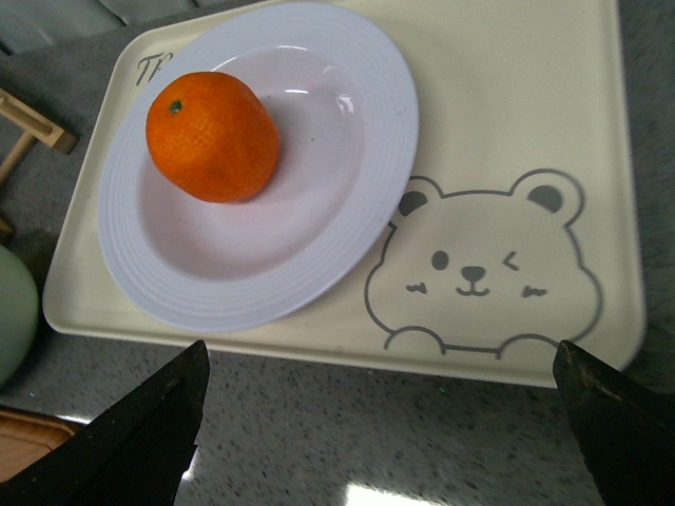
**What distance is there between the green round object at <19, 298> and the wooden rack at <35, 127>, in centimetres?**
Approx. 16.6 centimeters.

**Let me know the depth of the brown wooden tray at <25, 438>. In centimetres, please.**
Approx. 28.3 centimeters.

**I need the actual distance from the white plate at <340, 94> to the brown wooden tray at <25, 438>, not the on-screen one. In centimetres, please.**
Approx. 31.4 centimeters.

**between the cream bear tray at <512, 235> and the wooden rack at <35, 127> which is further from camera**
The wooden rack.

